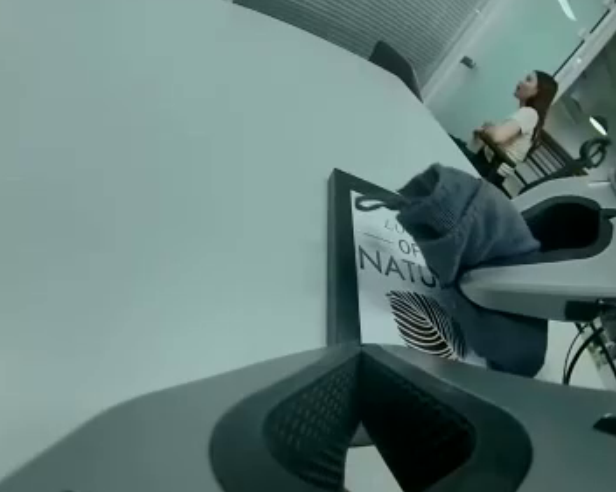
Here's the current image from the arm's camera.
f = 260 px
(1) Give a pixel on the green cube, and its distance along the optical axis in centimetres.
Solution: Not in frame
(2) Looking at this photo, what's the depth of the point at (207, 105)? Measure in centimetres. Leave out the unit.
Solution: 21.8
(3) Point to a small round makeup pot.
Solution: Not in the image
(4) Can the camera see the cloth right now?
Solution: Yes
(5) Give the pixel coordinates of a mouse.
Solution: Not in this picture
